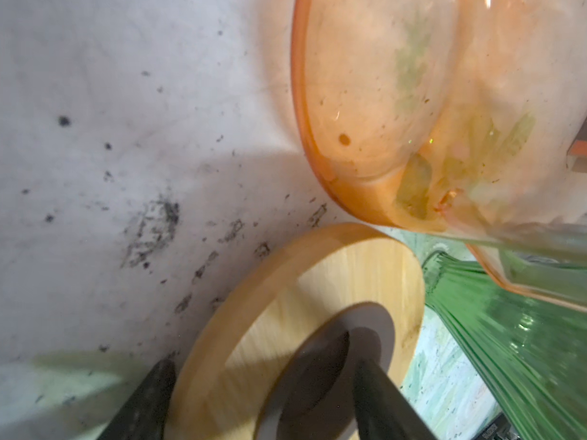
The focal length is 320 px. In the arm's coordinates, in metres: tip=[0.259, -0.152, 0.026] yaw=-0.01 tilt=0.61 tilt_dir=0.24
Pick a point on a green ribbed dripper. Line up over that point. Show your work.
Green ribbed dripper: at (560, 364)
Going straight down, the gripper lands at: (264, 381)
Error right in the picture ≈ 0.090 m
Error up in the picture ≈ -0.007 m, ignoring height (the point only appears above the landing spot because of the viewpoint)
Picture right, in the arm's axes = (cos(yaw), sin(yaw)) = (cos(-0.01), sin(-0.01)) = (1.000, -0.010)
Picture up, in the arm's axes = (-sin(yaw), cos(yaw)) = (0.010, 1.000)
Move = error right × picture right + error up × picture up = 0.090 × (1.000, -0.010) + (-0.007) × (0.010, 1.000) = (0.090, -0.008) m
Target = tip + move = (0.259, -0.152) + (0.090, -0.008) = (0.349, -0.160) m
Distance to move = √(0.090² + (-0.008)²) = 0.090 m
Lined up already (within 0.02 m)? 0.090 ≥ 0.02, so no
